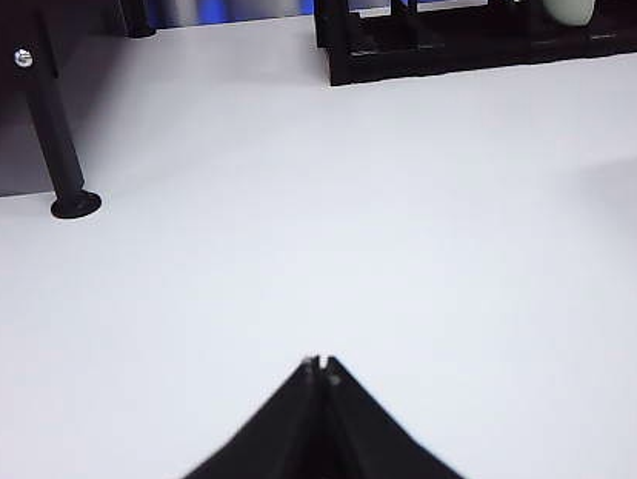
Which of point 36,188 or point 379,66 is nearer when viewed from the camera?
point 36,188

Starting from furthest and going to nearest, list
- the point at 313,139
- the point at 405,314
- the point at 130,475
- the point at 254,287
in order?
the point at 313,139, the point at 254,287, the point at 405,314, the point at 130,475

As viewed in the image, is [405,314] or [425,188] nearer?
[405,314]

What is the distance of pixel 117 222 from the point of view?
1.298 ft

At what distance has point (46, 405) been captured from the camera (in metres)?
0.277

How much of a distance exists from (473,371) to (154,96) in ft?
1.265

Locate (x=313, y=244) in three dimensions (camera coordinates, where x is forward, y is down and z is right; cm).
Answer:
(36.4, 0.2, -0.3)

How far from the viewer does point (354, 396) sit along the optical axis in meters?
0.110

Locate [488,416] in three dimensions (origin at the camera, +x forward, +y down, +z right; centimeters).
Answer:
(25.9, 6.6, 6.3)

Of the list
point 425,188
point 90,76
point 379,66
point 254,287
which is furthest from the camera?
point 90,76

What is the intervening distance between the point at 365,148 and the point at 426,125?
54 mm

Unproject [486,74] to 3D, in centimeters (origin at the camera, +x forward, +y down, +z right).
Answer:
(55.6, -13.1, 13.4)

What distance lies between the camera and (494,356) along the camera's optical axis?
284 mm

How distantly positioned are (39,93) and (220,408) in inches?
7.83

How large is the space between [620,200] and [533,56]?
226 mm

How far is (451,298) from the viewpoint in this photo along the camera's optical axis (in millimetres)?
318

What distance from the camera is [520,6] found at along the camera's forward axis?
57.0 cm

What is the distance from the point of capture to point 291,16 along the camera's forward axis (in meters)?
0.749

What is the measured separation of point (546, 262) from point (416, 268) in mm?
63

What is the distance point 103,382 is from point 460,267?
0.171 m

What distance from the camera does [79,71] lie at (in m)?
0.630

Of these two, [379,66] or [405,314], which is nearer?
[405,314]

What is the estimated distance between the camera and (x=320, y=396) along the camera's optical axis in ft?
0.364
